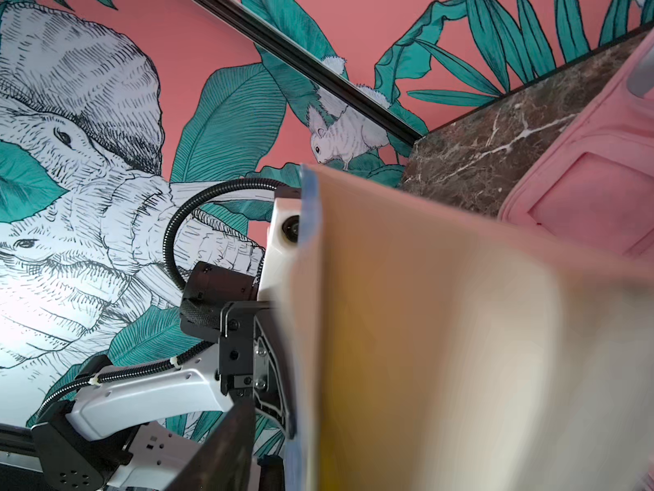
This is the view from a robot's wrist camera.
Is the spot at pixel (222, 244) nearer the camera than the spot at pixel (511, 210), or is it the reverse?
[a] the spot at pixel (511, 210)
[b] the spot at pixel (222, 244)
[a]
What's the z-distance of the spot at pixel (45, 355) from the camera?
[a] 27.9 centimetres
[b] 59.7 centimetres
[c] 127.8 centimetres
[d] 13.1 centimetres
[b]
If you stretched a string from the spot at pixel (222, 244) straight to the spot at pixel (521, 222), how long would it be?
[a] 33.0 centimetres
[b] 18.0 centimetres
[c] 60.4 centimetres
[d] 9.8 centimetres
[c]
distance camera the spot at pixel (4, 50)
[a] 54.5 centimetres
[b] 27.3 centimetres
[a]
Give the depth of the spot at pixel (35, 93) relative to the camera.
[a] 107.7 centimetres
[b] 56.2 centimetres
[b]
